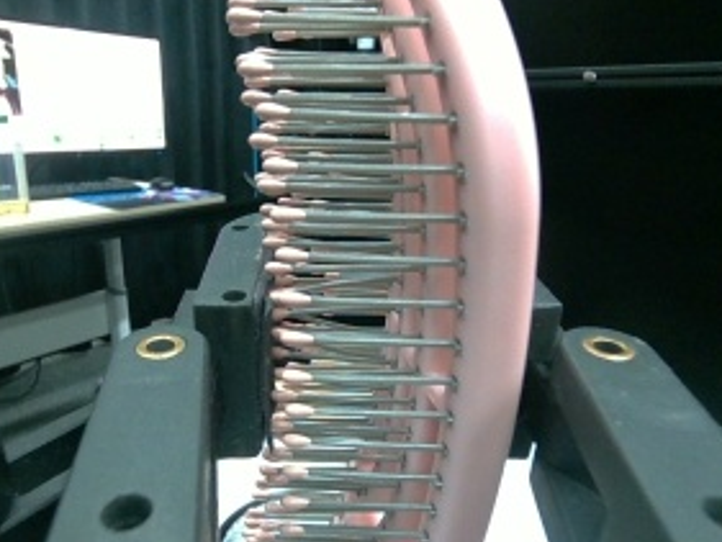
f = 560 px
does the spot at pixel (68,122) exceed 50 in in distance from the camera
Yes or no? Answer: yes
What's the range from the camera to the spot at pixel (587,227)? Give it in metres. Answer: around 1.168 m
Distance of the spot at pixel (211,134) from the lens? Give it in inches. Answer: around 96.4 in
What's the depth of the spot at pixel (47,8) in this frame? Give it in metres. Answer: around 1.830 m
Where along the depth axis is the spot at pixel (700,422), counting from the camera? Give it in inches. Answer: around 2.6 in
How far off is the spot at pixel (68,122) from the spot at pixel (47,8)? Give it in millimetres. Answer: around 610 mm
